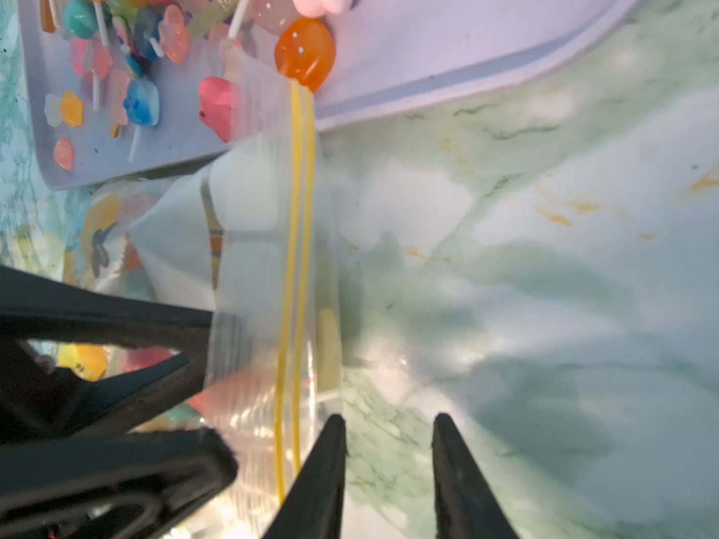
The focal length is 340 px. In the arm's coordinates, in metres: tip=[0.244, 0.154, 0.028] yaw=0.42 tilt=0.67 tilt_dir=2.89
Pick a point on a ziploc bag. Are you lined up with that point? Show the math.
Ziploc bag: at (269, 399)
Spot straight below the gripper: (415, 398)
Error right in the image ≈ -0.024 m
Error up in the image ≈ 0.011 m
Image right, in the arm's axes = (cos(yaw), sin(yaw)) = (cos(0.42), sin(0.42)) = (0.913, 0.408)
Image up, in the arm's axes = (-sin(yaw), cos(yaw)) = (-0.408, 0.913)
Move = error right × image right + error up × image up = -0.024 × (0.913, 0.408) + 0.011 × (-0.408, 0.913) = (-0.026, 0.000) m
Goal = tip + move = (0.244, 0.154) + (-0.026, 0.000) = (0.218, 0.154) m
Distance to move = √((-0.026)² + 0.000²) = 0.026 m
Lined up (within 0.02 m)? 0.026 ≥ 0.02, so no
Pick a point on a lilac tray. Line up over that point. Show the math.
Lilac tray: at (471, 13)
Spot straight below the gripper: (415, 398)
Error right in the image ≈ 0.018 m
Error up in the image ≈ 0.107 m
Image right, in the arm's axes = (cos(yaw), sin(yaw)) = (cos(0.42), sin(0.42)) = (0.913, 0.408)
Image up, in the arm's axes = (-sin(yaw), cos(yaw)) = (-0.408, 0.913)
Move = error right × image right + error up × image up = 0.018 × (0.913, 0.408) + 0.107 × (-0.408, 0.913) = (-0.027, 0.105) m
Goal = tip + move = (0.244, 0.154) + (-0.027, 0.105) = (0.217, 0.259) m
Distance to move = √((-0.027)² + 0.105²) = 0.108 m
Already lined up (within 0.02 m)? 0.108 ≥ 0.02, so no
